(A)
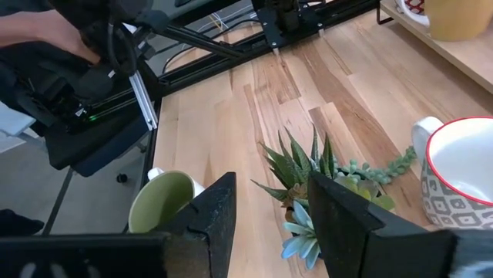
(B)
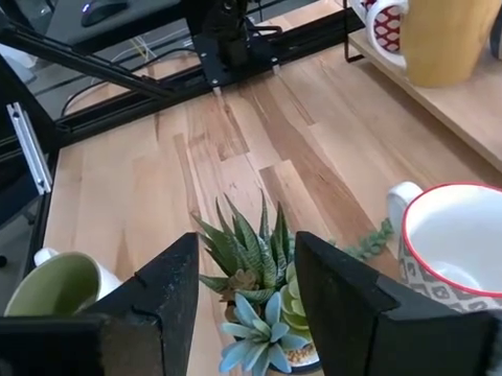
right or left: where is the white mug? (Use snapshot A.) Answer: left
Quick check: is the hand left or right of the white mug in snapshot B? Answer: left
